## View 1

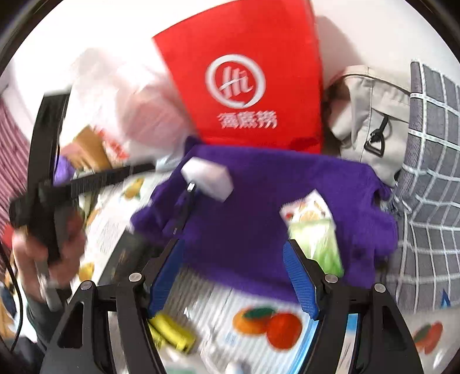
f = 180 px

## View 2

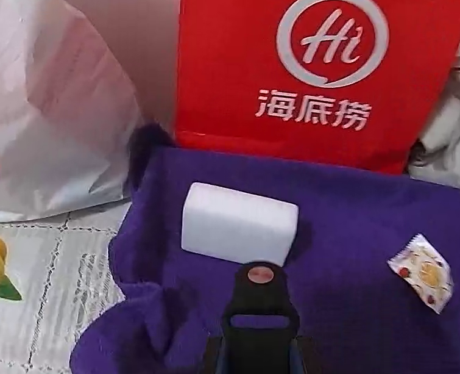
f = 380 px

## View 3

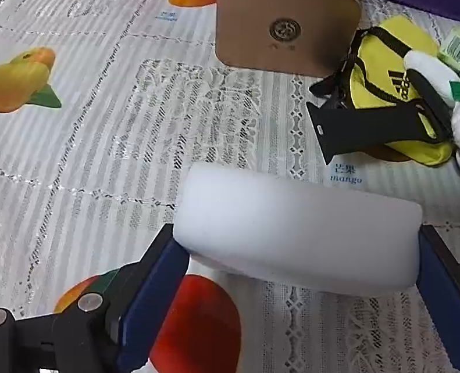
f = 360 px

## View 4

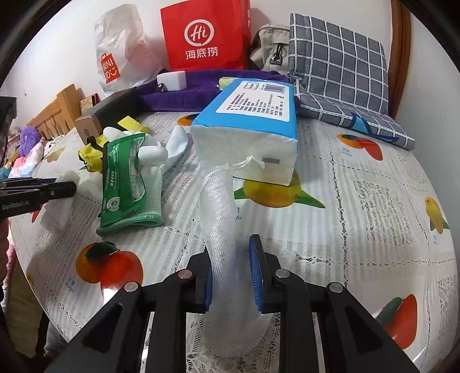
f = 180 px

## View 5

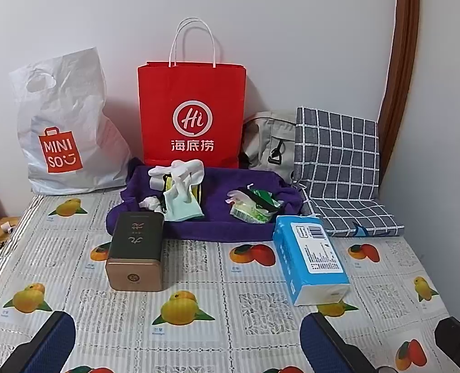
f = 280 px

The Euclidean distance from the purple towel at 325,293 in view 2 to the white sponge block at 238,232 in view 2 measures 3.4in.
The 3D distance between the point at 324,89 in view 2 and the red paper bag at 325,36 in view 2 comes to 1.8in.
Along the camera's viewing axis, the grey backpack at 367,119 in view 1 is 7.4in out.
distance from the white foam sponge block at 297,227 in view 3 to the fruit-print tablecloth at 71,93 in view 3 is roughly 6.7in
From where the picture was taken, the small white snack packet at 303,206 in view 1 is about 9.2in away.
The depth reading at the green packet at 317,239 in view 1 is 6.8in.
